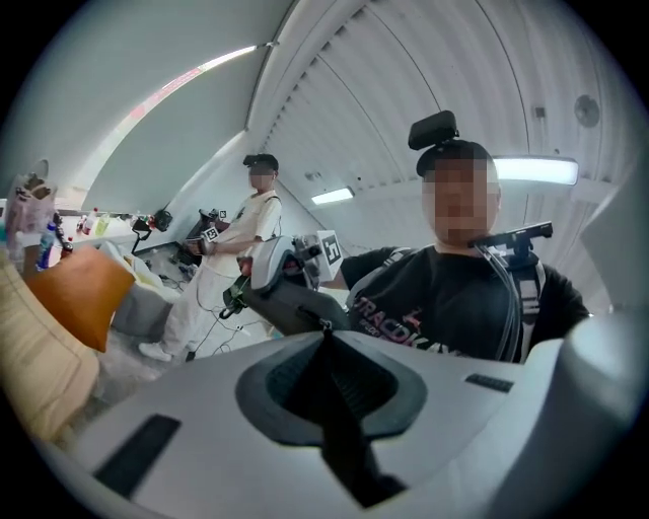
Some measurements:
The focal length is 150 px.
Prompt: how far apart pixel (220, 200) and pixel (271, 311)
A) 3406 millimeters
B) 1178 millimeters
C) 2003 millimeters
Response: A)

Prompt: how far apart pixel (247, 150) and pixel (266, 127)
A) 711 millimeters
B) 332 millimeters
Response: A)

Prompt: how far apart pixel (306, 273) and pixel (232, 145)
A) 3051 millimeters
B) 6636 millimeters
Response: A)

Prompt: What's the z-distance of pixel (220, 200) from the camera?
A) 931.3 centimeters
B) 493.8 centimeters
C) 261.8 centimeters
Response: C)

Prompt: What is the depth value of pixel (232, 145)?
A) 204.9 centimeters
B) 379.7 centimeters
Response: A)

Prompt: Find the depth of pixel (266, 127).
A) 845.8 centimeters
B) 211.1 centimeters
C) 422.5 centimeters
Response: B)

